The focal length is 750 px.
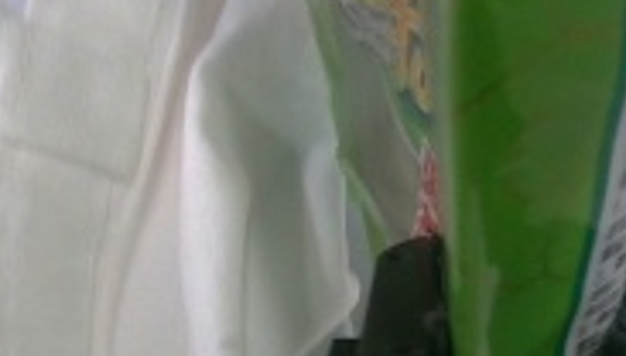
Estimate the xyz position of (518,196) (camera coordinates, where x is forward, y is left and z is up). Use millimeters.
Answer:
(61, -17, -1)

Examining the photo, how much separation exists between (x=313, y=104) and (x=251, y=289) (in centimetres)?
5.0

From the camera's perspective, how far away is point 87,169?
0.166 m

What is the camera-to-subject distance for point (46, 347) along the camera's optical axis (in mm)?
152

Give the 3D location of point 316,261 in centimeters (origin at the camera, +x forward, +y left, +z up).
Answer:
(18.9, -0.2, -2.1)

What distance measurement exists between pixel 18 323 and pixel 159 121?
2.08 inches

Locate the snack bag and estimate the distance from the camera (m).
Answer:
[531, 53], 0.054 m

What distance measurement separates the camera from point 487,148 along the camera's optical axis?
0.059m

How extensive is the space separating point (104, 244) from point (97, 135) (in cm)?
2.3

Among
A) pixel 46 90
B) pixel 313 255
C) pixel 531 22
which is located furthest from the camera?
pixel 313 255

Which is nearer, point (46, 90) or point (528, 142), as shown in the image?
point (528, 142)

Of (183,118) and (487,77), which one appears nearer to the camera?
(487,77)

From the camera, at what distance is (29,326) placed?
0.492 ft

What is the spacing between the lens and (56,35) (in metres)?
0.165

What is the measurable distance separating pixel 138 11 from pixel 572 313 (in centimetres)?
13.4

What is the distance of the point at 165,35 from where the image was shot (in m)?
0.181

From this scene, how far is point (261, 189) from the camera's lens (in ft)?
0.601

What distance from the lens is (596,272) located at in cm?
6.7
